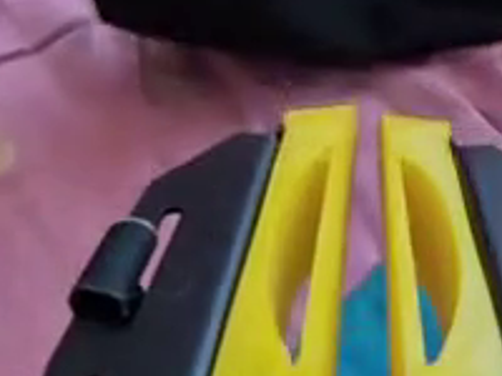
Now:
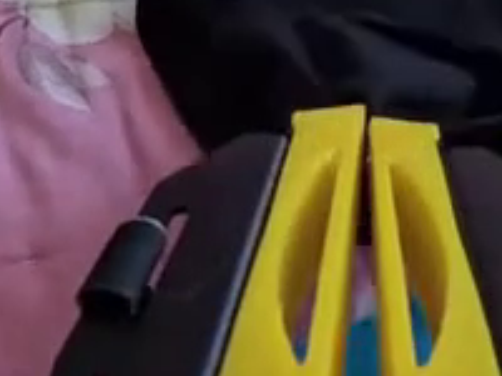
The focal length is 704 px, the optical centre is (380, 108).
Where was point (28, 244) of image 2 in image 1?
out of view
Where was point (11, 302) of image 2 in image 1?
out of view
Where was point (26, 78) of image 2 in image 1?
out of view
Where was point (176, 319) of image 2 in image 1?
on the gripper
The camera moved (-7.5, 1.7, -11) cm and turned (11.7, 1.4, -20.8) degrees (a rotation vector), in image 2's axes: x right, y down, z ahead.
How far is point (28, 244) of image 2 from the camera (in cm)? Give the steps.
Match in image 1: out of view, so can't triangulate
Depth by eye ≈ 26.0 cm
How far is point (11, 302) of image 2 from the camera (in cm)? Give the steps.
Match in image 1: out of view, so can't triangulate
Depth by eye ≈ 24.7 cm
